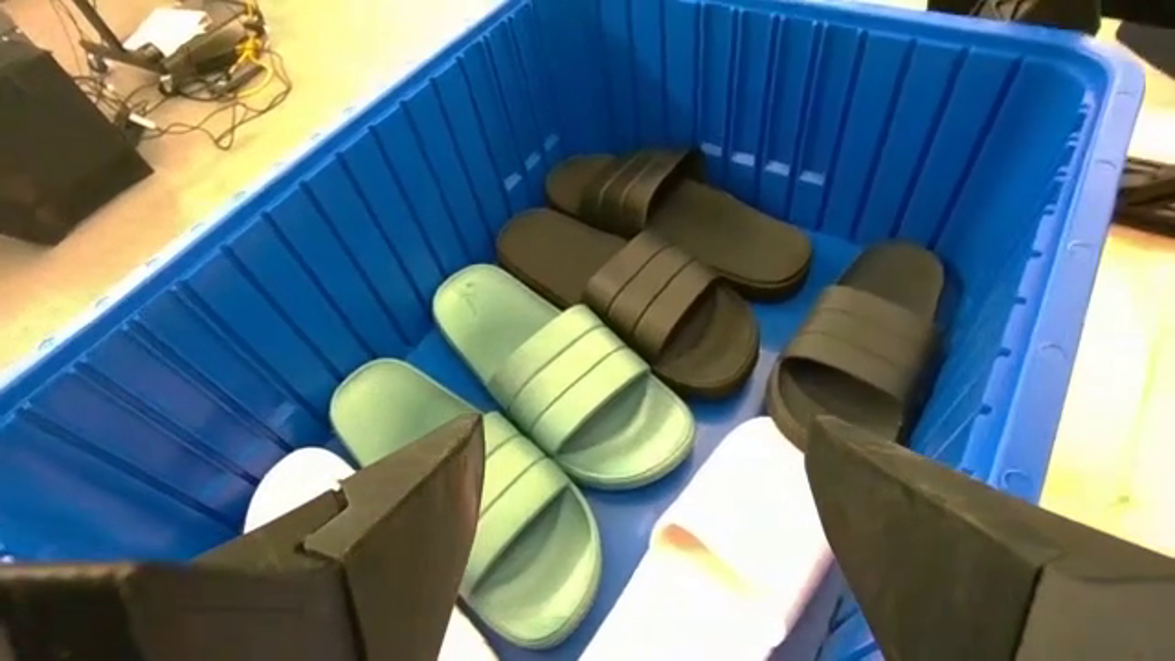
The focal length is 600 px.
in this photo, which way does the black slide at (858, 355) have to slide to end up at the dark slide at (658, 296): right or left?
left
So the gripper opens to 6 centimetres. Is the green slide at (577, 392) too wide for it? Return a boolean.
true
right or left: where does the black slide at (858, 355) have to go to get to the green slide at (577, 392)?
left
